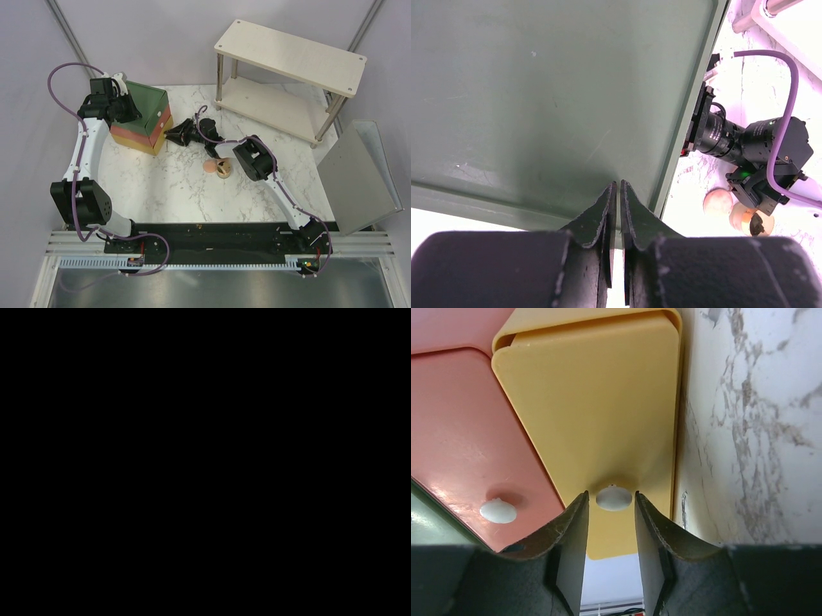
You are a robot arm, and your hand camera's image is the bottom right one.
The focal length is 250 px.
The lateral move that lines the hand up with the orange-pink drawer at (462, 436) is 0.07 metres left.
